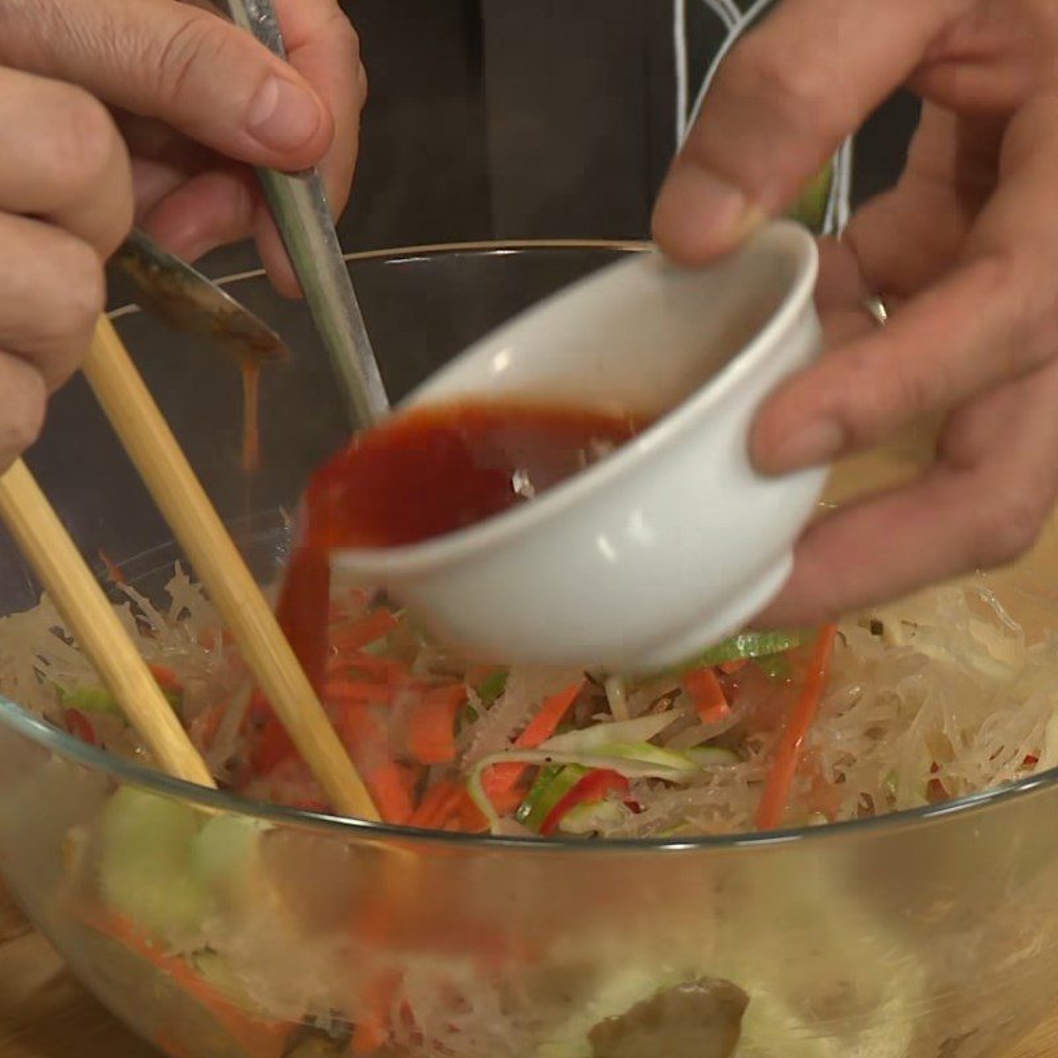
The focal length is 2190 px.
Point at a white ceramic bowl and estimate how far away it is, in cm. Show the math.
Position in the image: (653, 492)
Edge pixels: (495, 655), (800, 230)
Apparent size = √((800 − 495)² + (655 − 230)²) = 523 px
Actual size ≈ 8.6 cm
Distance = focal length × actual size ÷ apparent size = 2190 × 8.6 ÷ 523 = 36.0 cm
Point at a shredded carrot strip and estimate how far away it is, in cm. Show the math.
Position in the image: (796, 733)
Edge pixels: (765, 828), (833, 624)
Apparent size = √((833 − 765)² + (828 − 624)²) = 215 px
Actual size ≈ 4.7 cm
Distance = focal length × actual size ÷ apparent size = 2190 × 4.7 ÷ 215 = 47.9 cm
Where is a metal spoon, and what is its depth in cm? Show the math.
Position in the image: (195, 303)
Edge pixels: (118, 250), (279, 360)
Apparent size = √((279 − 118)² + (360 − 250)²) = 195 px
Actual size ≈ 3.9 cm
Distance = focal length × actual size ÷ apparent size = 2190 × 3.9 ÷ 195 = 43.8 cm
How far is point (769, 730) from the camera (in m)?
0.487
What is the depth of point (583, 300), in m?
0.407
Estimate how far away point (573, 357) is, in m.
0.410
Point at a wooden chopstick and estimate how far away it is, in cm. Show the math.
Position in the image: (222, 568)
Edge pixels: (95, 333), (361, 817)
Apparent size = √((361 − 95)² + (817 − 333)²) = 552 px
Actual size ≈ 10.8 cm
Distance = focal length × actual size ÷ apparent size = 2190 × 10.8 ÷ 552 = 42.8 cm
